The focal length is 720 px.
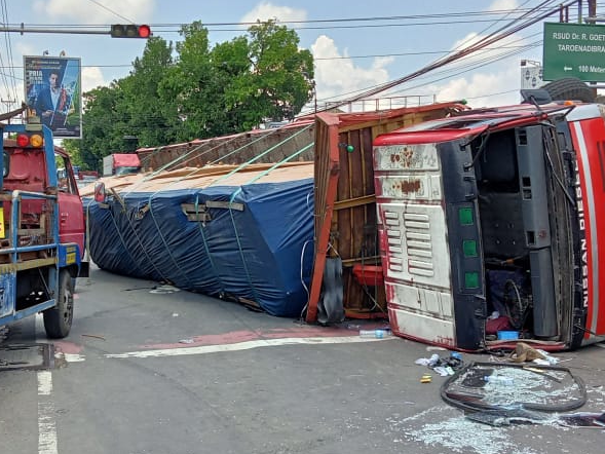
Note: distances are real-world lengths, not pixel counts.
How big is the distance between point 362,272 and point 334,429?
4.05 m

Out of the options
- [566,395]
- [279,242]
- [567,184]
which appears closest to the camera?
[566,395]

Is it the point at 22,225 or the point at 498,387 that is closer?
the point at 498,387

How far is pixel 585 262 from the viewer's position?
7.43 meters

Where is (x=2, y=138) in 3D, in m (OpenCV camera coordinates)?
(-3.67, -1.09, 8.60)

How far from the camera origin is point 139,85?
147 ft

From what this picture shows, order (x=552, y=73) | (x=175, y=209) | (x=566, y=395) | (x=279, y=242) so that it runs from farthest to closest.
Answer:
(x=552, y=73)
(x=175, y=209)
(x=279, y=242)
(x=566, y=395)

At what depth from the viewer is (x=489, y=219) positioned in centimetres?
831

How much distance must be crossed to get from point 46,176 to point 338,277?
391 centimetres

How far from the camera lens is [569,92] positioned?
34.4 ft

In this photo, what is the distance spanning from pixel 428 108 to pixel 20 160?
5402mm

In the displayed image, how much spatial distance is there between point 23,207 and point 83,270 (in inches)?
88.5

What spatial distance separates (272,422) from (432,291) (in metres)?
2.99

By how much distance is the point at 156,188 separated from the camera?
42.8 ft

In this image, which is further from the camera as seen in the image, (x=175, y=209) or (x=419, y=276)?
(x=175, y=209)

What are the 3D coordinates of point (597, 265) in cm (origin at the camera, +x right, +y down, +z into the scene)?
(298, 39, 749)

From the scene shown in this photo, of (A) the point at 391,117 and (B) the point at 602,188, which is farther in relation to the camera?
(A) the point at 391,117

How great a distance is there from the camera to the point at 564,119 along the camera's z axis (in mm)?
7513

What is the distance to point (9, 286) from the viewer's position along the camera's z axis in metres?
7.06

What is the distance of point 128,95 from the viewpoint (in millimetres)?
47214

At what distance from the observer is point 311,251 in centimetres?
955

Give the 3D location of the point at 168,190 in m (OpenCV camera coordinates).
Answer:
(-2.28, -0.62, 12.18)

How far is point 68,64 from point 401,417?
21456mm
